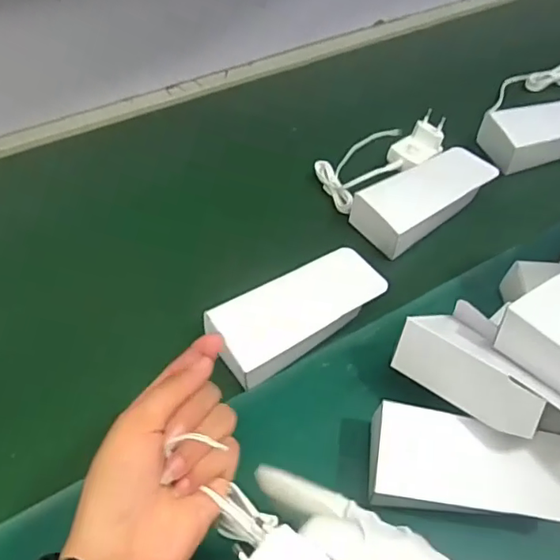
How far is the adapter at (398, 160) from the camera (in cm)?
61.8
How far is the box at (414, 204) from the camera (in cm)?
57.3
